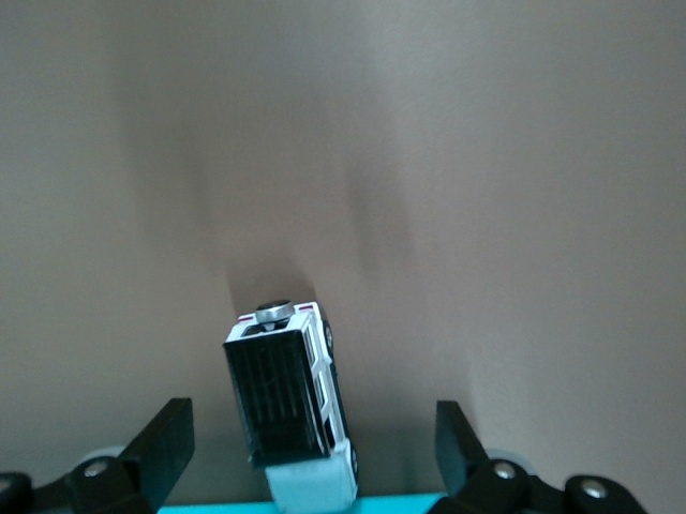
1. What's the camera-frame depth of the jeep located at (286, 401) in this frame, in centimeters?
The depth is 19.3 cm.
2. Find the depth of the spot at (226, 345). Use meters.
Estimated at 0.193 m.
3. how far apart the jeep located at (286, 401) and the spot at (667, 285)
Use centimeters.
It's about 23.0 cm.
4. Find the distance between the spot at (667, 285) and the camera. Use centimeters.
Close to 24.4 cm.
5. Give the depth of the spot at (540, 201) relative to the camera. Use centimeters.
Looks like 24.4 cm.
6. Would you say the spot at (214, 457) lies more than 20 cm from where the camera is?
yes
